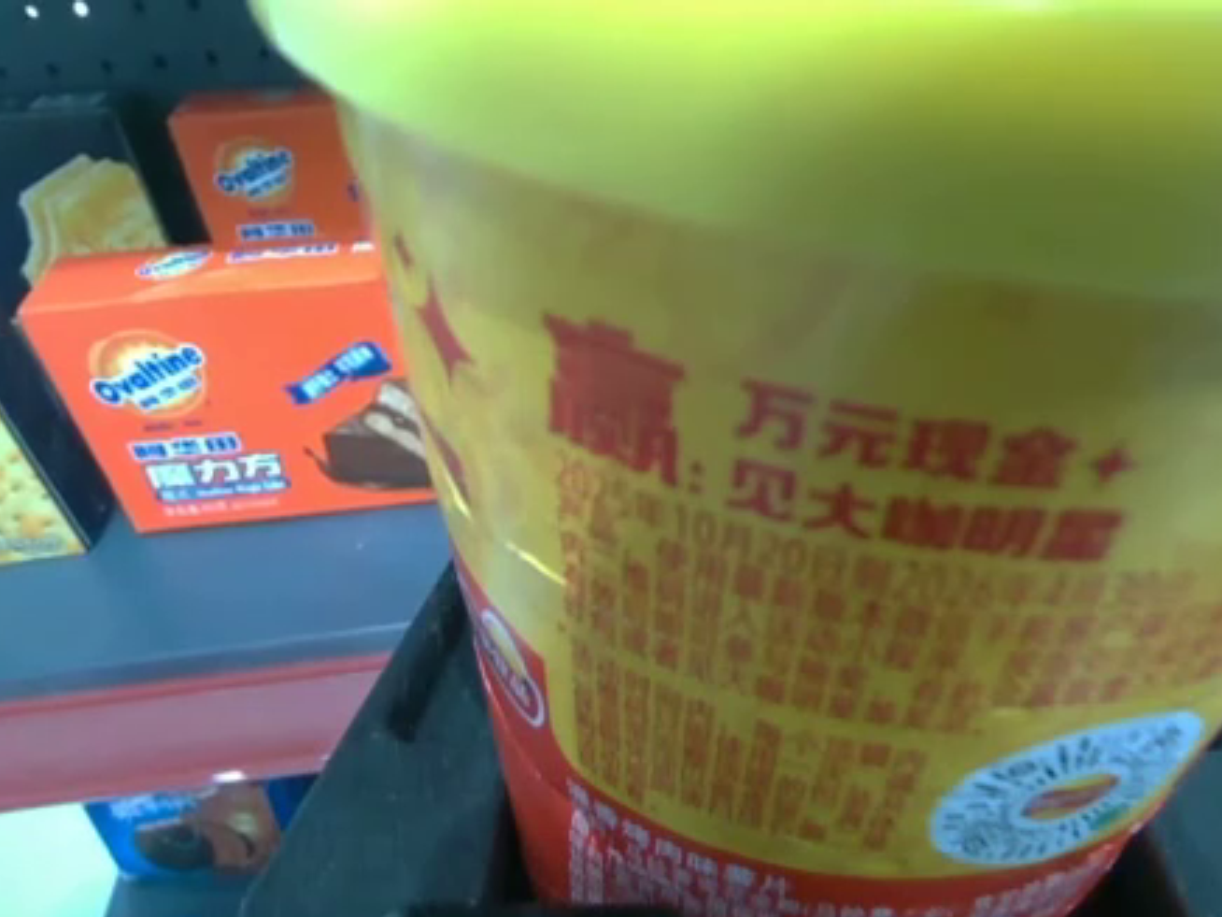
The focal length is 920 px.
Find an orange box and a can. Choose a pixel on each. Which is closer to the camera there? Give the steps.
Orange box: pixel (220, 351), depth ≈ 31.0 cm
Can: pixel (971, 323), depth ≈ 3.8 cm
Depths: 3.8 < 31.0
Closer: can
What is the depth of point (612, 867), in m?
0.072
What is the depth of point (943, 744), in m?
0.055
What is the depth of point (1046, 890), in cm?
7.1
